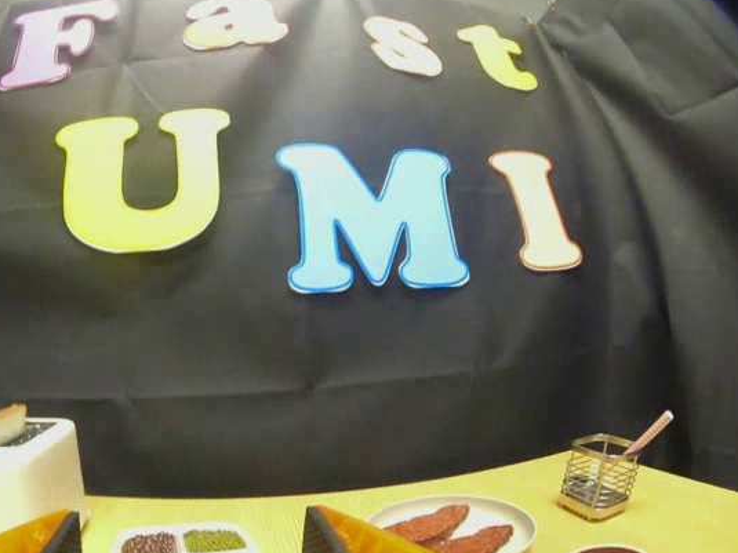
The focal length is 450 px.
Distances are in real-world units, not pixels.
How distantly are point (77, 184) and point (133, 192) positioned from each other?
99mm

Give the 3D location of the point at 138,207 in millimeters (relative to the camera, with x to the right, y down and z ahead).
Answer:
(-354, -136, 646)

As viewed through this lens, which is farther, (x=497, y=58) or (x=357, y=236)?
(x=497, y=58)

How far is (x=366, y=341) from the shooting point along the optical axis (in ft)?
2.345

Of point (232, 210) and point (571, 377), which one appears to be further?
point (571, 377)

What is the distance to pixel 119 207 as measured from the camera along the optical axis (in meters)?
0.632

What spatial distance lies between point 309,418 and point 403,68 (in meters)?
0.828

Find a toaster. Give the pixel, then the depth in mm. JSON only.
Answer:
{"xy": [0, 484], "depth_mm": 233}

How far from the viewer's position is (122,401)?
0.572m

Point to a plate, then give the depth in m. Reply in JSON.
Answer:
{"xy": [475, 520], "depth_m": 0.443}

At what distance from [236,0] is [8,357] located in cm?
100.4

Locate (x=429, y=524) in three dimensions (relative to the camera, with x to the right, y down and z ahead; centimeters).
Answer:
(8.9, 29.0, 41.7)

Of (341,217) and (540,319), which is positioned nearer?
(341,217)

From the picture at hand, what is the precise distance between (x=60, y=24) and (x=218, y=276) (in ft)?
2.624

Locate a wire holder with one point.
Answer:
[597,475]

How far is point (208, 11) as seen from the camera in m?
0.818

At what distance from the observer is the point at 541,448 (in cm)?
79.2

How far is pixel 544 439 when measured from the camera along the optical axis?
2.615 ft

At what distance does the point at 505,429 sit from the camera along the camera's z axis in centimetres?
77.0

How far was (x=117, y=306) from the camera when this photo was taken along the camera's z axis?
601mm
